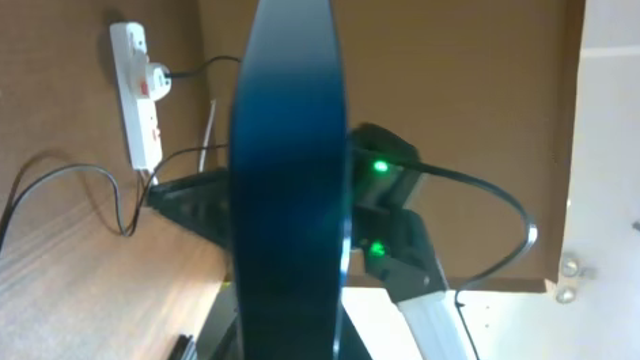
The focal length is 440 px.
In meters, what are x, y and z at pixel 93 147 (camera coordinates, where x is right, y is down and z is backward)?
(-0.279, -0.040, -0.529)

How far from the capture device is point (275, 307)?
0.203 ft

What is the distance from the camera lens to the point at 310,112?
5.6 cm

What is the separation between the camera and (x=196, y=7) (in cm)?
91.6

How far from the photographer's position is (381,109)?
96.2cm

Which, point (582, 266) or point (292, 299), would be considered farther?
point (582, 266)

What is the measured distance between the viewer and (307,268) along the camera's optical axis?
0.06m

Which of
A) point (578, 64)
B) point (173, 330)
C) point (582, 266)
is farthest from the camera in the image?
point (582, 266)

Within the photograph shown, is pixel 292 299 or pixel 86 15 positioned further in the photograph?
pixel 86 15

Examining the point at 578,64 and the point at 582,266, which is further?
the point at 582,266

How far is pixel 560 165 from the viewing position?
0.96 m

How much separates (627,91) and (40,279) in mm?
2800

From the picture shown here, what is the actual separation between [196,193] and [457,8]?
75.8 cm

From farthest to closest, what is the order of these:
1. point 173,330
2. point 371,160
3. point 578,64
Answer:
point 578,64 → point 173,330 → point 371,160

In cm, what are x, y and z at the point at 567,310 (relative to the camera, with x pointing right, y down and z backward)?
(156.2, 82.2, -288.0)

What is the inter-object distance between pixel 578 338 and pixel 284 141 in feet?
11.39

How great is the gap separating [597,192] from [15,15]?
2914mm

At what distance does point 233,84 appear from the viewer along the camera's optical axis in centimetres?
99.4

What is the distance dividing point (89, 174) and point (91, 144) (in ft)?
0.12

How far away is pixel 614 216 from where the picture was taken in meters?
2.65

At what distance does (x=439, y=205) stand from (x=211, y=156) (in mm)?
531

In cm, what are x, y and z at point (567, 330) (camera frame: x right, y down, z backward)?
(158.1, 96.3, -292.1)

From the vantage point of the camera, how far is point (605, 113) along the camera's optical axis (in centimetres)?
243.5
